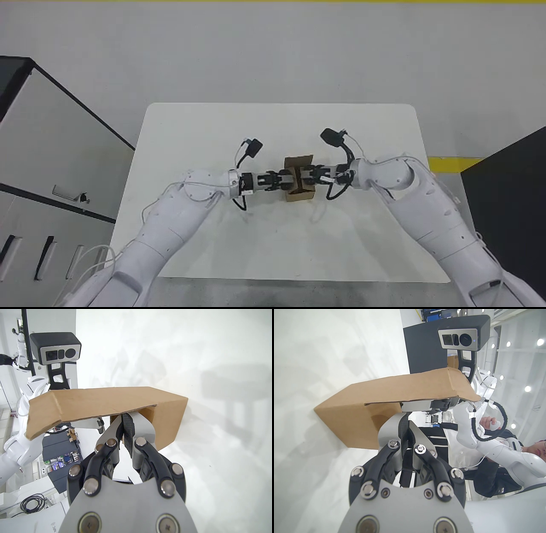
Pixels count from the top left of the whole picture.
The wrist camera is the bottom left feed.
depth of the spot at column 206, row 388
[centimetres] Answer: Approx. 13.0 centimetres.
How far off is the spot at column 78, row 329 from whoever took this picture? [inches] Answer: Approx. 17.0 inches.
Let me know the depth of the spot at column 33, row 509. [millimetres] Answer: Approx. 431 millimetres.
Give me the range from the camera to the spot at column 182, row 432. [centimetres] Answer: Approx. 16.9 centimetres.
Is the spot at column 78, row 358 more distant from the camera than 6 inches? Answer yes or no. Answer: Yes.
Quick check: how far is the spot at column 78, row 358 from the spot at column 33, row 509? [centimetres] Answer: Approx. 71.4 centimetres.
